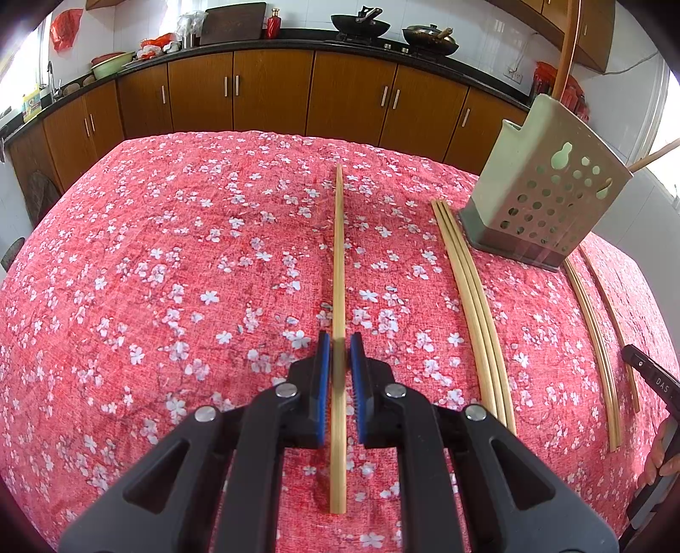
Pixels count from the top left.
- Could you figure out which of the grey-green perforated plastic utensil holder at (539, 191) and the point at (184, 183) is farther away?
- The point at (184, 183)
- Is the pale bamboo chopstick at (340, 238) less than 20 in out from the lens? (yes/no)
- Yes
- depth of the point at (497, 216)
No need to be exact.
- 7 in
- Quick check: how far is the grey-green perforated plastic utensil holder at (539, 191) from the point at (545, 265)? No need to be exact.
- 4 in
- How much distance lies between the pale bamboo chopstick at (340, 238) and the point at (497, 216), point to point? No need to be exact.
- 5 in
- Identify whichever of the point at (184, 413) and the point at (360, 291) lies farther from the camera.
- The point at (360, 291)
